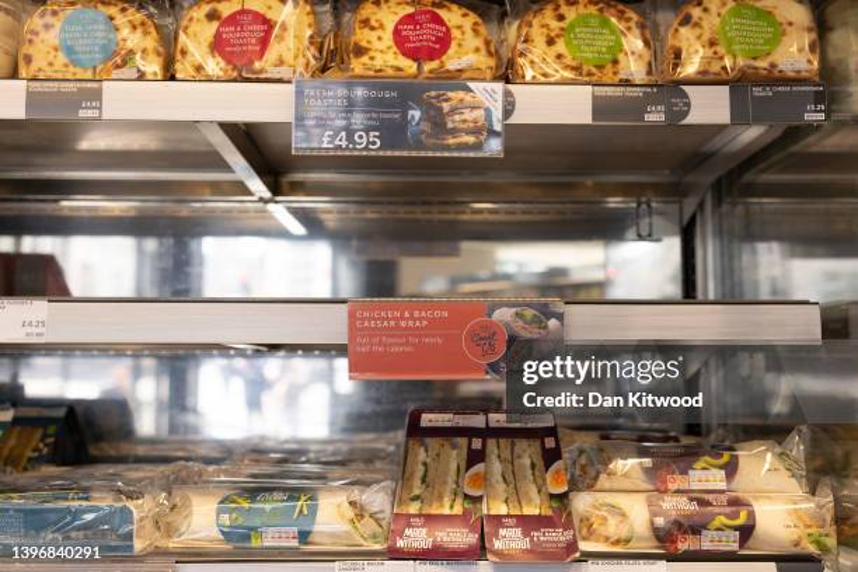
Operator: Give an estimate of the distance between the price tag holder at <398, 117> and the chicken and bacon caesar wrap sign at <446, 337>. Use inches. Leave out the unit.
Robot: 7.5
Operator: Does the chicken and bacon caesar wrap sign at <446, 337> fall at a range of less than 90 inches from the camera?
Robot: Yes
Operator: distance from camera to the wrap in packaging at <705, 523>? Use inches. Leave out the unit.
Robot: 40.2
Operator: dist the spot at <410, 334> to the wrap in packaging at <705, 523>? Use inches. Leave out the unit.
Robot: 11.8
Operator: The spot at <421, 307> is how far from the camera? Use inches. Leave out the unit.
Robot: 39.2
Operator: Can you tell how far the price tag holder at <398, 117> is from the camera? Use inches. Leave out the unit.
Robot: 39.6
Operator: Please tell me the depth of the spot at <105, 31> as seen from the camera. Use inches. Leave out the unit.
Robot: 40.9
